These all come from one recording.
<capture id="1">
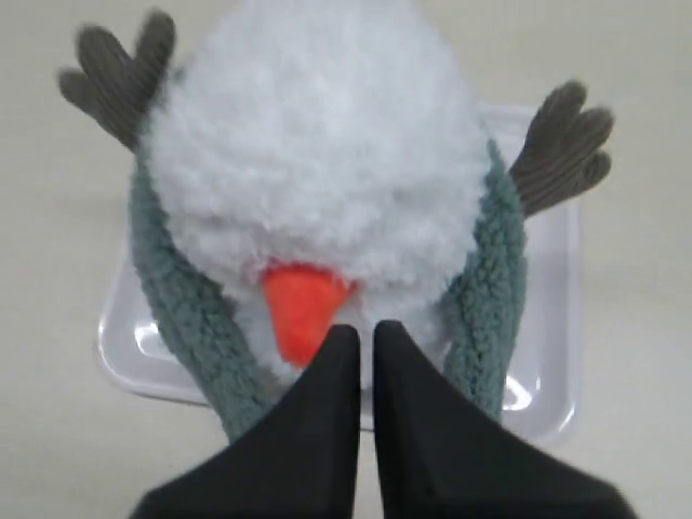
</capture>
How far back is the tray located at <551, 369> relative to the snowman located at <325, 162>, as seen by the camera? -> 154 millimetres
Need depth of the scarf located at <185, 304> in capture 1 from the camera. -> 196 millimetres
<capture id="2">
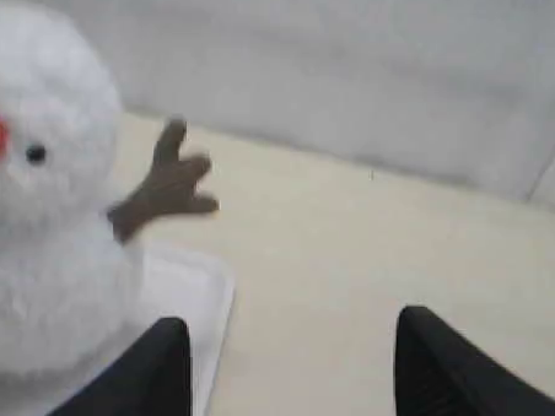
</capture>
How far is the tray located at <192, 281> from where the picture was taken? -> 467 millimetres
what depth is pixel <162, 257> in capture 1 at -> 195 millimetres
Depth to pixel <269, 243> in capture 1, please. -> 156 millimetres
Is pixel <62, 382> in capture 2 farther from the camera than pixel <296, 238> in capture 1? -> Yes
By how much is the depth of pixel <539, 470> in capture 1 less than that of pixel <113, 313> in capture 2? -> 289 millimetres
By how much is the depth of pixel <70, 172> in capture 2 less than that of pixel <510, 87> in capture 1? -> 98 millimetres
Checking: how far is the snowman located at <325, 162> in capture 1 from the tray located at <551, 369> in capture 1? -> 218 millimetres
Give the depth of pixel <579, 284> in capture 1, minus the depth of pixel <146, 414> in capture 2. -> 231 millimetres
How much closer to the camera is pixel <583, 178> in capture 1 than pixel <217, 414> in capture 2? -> 136 millimetres
